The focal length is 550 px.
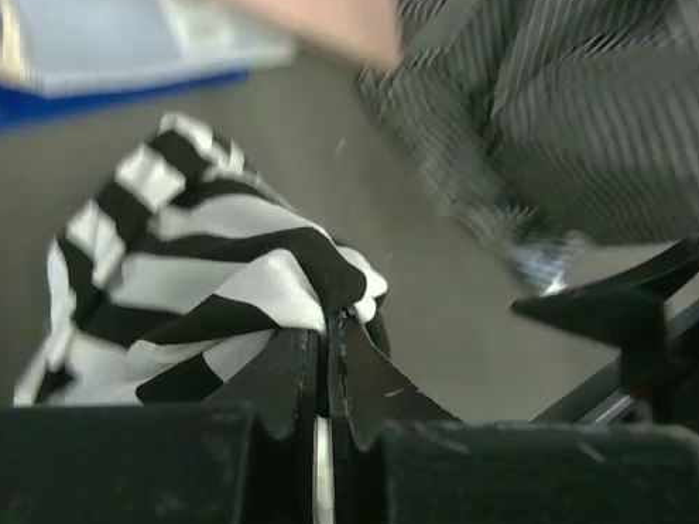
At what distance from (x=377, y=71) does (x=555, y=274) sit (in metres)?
0.271

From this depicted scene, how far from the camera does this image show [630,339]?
378mm

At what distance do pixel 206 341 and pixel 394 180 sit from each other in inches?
15.76

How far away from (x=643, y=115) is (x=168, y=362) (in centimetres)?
38.4

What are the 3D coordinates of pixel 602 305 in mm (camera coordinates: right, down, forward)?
(163, 28, 366)

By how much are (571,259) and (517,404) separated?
7.60 inches

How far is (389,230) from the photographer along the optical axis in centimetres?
50.4

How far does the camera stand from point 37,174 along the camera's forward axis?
0.351m

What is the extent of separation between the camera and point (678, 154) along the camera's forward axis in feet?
1.255

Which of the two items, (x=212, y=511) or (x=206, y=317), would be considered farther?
(x=206, y=317)

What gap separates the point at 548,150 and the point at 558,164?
0.014 meters

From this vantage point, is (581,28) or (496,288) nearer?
(581,28)

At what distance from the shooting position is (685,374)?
0.319 metres

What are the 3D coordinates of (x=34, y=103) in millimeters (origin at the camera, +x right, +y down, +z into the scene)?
(-214, -107, 357)

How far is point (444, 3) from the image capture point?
50.5 cm

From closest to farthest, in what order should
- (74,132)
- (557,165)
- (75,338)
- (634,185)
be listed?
1. (75,338)
2. (74,132)
3. (634,185)
4. (557,165)

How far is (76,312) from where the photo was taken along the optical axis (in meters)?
0.314

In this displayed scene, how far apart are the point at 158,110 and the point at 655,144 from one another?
0.362m

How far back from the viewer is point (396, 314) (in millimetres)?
488

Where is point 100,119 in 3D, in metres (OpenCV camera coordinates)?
(-0.178, -0.102, 0.381)

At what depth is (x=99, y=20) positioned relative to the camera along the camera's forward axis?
1.273ft

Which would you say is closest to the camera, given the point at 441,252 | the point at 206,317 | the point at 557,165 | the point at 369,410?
the point at 369,410
